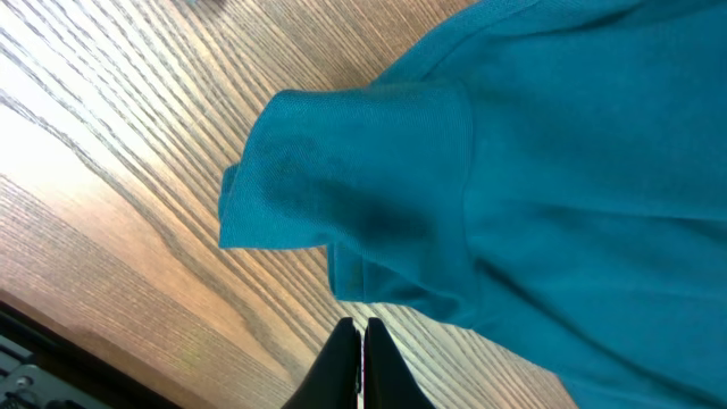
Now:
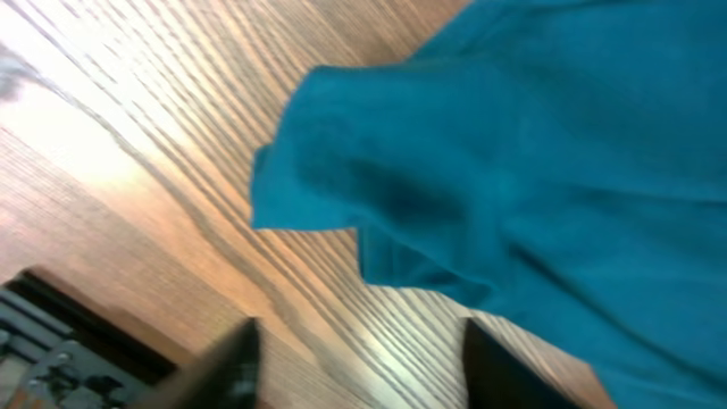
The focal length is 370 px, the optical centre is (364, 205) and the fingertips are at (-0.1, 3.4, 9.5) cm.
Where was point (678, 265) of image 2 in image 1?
[634, 277]
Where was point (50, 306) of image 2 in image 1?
[8, 328]
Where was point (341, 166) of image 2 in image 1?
[308, 186]
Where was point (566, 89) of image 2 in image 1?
[524, 112]
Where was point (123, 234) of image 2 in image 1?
[88, 253]
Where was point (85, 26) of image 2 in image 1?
[50, 45]
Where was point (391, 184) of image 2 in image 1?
[358, 204]
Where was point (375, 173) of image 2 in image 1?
[342, 193]
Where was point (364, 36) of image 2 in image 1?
[331, 60]
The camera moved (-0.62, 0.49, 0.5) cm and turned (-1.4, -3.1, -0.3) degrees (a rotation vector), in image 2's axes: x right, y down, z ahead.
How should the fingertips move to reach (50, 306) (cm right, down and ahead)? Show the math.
Same point in image 1: (8, 328)
Lens distortion: small
Corrected for the turn = (8, 328) rotated by (1.4, 3.1, 0.3) degrees = (47, 311)
Parallax in y = 311 − 306 = 5 px, too small to triangulate
Depth by eye ≈ 24.9 cm
Right of the camera ≈ -21.4 cm
Down from the camera ≈ 6.9 cm
Offset = (right, down, depth) − fingertips = (-21.4, 6.9, 24.9) − (-0.1, 3.4, 9.5) = (-21.3, 3.5, 15.4) cm
Is that point where the fingertips would close? no
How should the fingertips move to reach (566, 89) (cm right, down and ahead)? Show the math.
Same point in image 1: (524, 112)
Lens distortion: small
Corrected for the turn = (524, 112) rotated by (1.4, 3.1, 0.3) degrees = (550, 101)
Parallax in x = 550 − 566 = -16 px
Pixels from centre = 550 − 364 = 186 px
Depth = (focal length × move right − pixels from centre × move ahead) / parallax = (370 × (-0.62) − 186 × 0.5) / (-16) = (-229.4 − 93) / (-16) = -322.4 / (-16) = 20.1 cm
Right of the camera ≈ 11.1 cm
Down from the camera ≈ -6.4 cm
Offset = (right, down, depth) − fingertips = (11.1, -6.4, 20.1) − (-0.1, 3.4, 9.5) = (11.2, -9.8, 10.6) cm
Is that point where the fingertips would close? no
